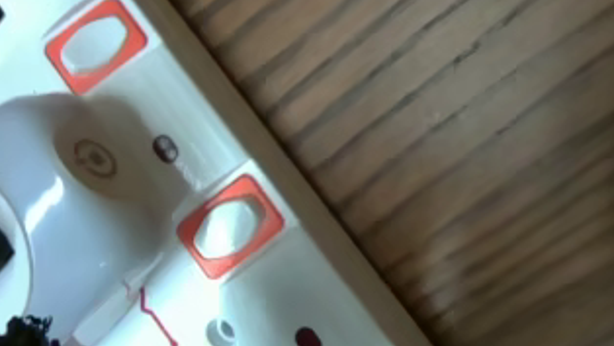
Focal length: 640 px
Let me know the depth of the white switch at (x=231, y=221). 14.4 cm
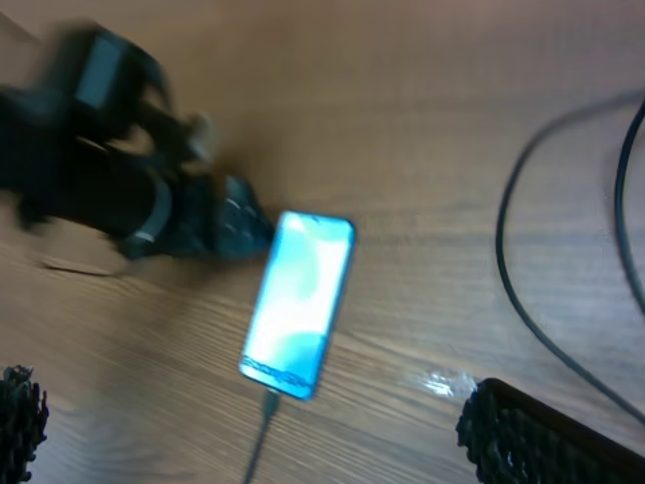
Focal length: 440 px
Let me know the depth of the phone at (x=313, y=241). 39.7 cm
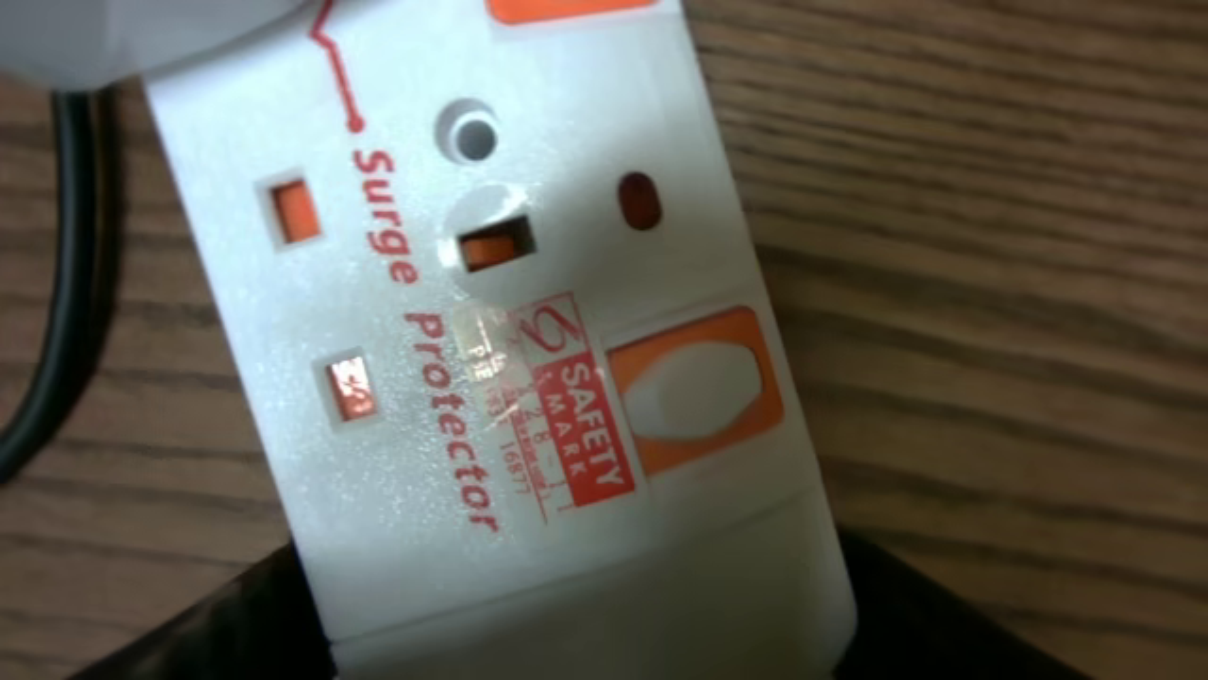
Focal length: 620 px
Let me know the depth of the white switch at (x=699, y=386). 7.3 cm
